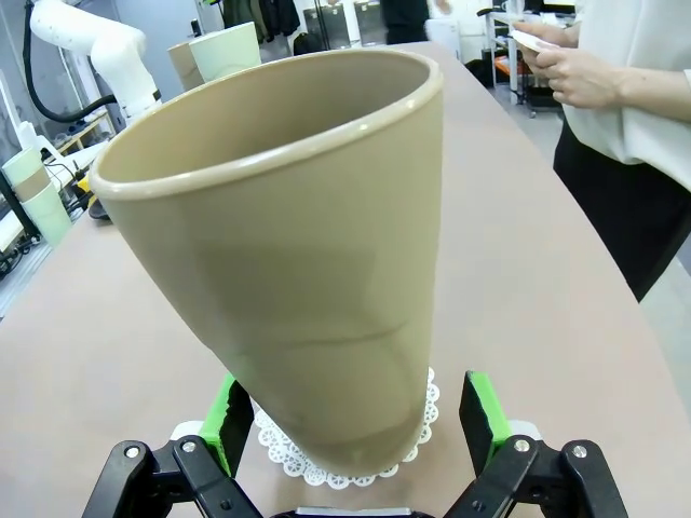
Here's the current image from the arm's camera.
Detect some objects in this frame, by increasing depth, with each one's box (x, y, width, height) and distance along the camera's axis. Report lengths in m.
beige cup: [91, 50, 352, 426]; 0.062 m
white lace doily: [255, 368, 184, 122]; 0.180 m
beige cup: [168, 41, 36, 51]; 0.493 m

